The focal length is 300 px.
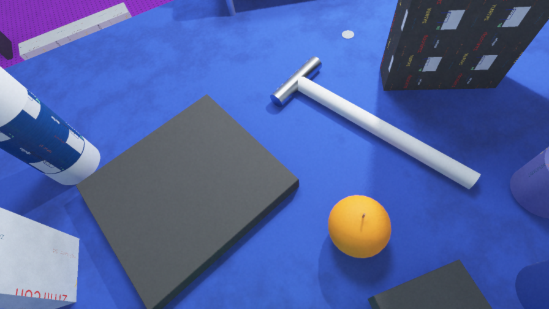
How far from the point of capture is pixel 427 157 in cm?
42.0

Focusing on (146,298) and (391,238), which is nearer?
(146,298)

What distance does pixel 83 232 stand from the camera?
437 mm

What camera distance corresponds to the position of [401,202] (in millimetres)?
413

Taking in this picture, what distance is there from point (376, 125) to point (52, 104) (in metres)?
0.591

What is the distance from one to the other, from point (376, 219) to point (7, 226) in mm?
401

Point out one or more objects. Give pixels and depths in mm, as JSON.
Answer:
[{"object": "hammer", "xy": [371, 123], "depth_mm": 454}, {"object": "box", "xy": [184, 198], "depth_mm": 420}]

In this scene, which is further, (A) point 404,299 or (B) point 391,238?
(B) point 391,238

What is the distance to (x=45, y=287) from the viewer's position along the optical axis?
0.348 meters

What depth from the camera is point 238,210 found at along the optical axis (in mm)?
403

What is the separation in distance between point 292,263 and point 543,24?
446 millimetres

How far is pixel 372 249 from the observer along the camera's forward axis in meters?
0.338

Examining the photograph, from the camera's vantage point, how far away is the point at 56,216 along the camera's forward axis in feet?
1.492

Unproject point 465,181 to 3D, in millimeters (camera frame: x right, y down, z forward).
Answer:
(253, 35, 399)

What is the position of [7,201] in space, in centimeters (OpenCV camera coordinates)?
(-42.3, 7.4, 47.6)

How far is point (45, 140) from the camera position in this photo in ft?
1.311

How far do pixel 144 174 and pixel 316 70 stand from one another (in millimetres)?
331

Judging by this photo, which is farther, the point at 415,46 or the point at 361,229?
the point at 415,46
